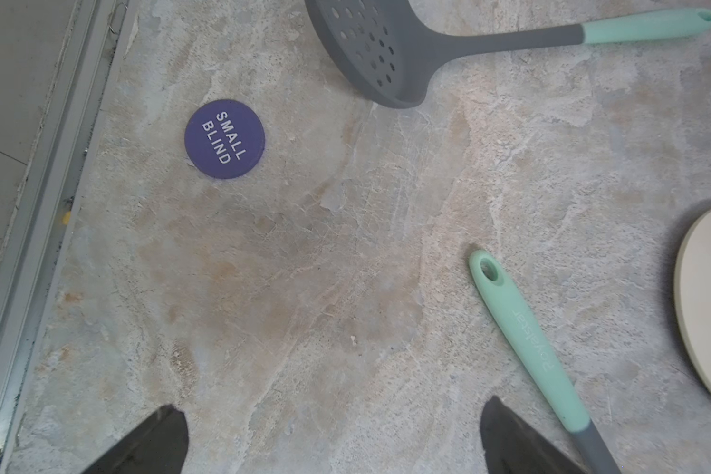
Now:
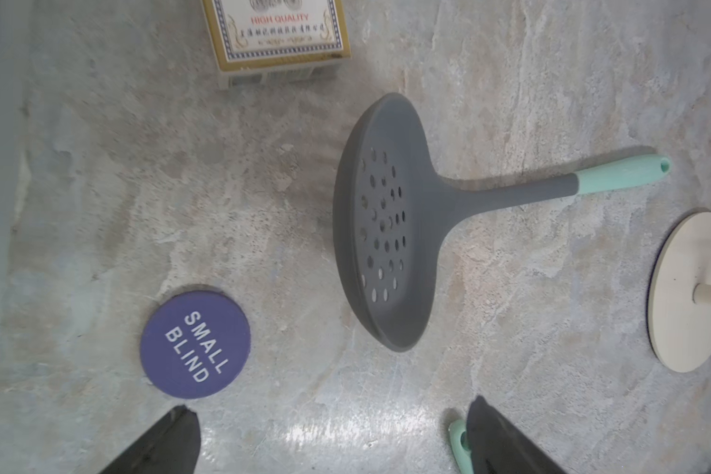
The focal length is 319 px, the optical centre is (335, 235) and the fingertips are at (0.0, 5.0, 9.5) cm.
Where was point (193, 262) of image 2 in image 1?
[226, 83]
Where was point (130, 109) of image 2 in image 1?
out of view
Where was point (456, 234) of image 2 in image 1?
[452, 78]
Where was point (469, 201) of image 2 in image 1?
[459, 44]
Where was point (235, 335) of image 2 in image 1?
[252, 133]
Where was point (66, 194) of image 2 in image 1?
[155, 39]
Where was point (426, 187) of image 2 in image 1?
[412, 31]
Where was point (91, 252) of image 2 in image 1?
[163, 73]
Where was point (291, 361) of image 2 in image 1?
[298, 166]
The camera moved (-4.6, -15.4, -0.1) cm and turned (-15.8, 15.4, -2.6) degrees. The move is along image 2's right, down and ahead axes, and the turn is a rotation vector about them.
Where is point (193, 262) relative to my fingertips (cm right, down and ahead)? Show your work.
Match in image 1: (226, 83)
Lens distortion: small
Without the rotation = (226, 83) rotated by (15.8, -15.4, 2.6) degrees = (89, -96)
Shift in y = -96 - 262 = -358 px
Pixels from centre = -96 - 235 = -331 px
Depth = (focal length * move down - pixels from centre * move ahead) / shift = (319 * (-15.4) - (-331) * (-0.1)) / (-358) = (-4912.6 - 33.1) / (-358) = -4945.7 / (-358) = 13.8 cm
Right of the camera ≈ -6.1 cm
Down from the camera ≈ 1.0 cm
Offset = (right, down, depth) - fingertips = (-6.1, 1.0, 13.8) - (0.0, 5.0, 9.5) = (-6.1, -4.0, 4.3) cm
Would closing now pinch that exact spot? no
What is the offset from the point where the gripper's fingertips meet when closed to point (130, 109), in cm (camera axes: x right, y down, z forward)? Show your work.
Match in image 1: out of view, so can't triangulate
Depth ≈ 13.4 cm
Right of the camera ≈ -8.6 cm
Down from the camera ≈ -5.0 cm
Offset = (right, down, depth) - fingertips = (-8.6, -5.0, 13.4) - (0.0, 5.0, 9.5) = (-8.6, -10.0, 3.9) cm
Would closing now pinch that exact spot? no
